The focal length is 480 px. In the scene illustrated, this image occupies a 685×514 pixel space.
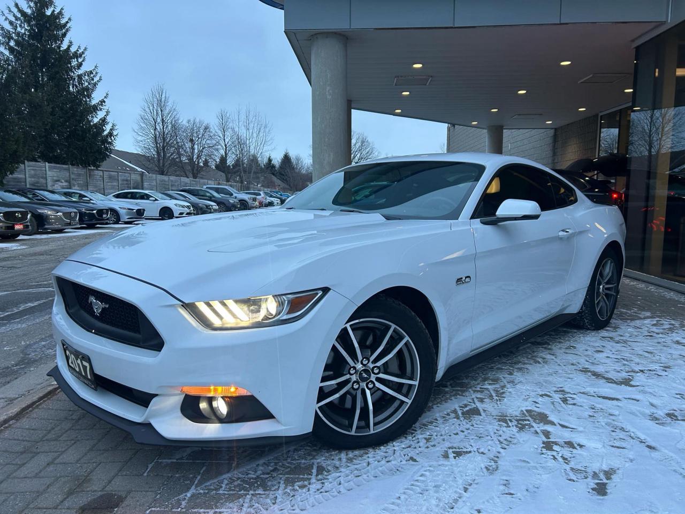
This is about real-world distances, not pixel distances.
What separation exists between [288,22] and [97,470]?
8.20 meters

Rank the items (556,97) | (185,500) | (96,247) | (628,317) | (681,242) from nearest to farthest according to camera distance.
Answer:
(185,500), (96,247), (628,317), (681,242), (556,97)

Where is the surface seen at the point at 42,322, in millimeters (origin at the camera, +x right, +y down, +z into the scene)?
(-3125, 682, 4996)

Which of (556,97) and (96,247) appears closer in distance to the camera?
(96,247)

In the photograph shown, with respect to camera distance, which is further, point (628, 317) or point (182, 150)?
point (182, 150)

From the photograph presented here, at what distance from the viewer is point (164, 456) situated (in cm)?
240

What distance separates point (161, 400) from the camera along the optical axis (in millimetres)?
1967

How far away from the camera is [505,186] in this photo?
340cm

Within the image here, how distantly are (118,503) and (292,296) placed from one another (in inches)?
44.9

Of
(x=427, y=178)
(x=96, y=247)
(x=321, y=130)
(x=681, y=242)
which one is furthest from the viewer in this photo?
(x=321, y=130)

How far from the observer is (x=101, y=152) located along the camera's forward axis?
36.4 m

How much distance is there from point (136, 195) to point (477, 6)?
745 inches

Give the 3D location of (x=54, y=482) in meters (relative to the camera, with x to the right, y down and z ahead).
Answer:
(-1.31, 1.02, 2.19)

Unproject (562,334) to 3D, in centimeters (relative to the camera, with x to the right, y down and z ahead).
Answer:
(197, 69, 430)

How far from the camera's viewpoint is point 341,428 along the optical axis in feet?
7.44

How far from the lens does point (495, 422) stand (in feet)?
8.79

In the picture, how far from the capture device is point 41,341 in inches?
173

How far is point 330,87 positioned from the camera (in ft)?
29.6

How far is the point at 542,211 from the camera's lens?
11.8 ft

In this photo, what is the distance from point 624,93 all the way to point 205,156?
53245mm

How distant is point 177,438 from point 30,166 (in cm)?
2742

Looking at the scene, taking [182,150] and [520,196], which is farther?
[182,150]

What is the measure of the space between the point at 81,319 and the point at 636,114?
8.72 m
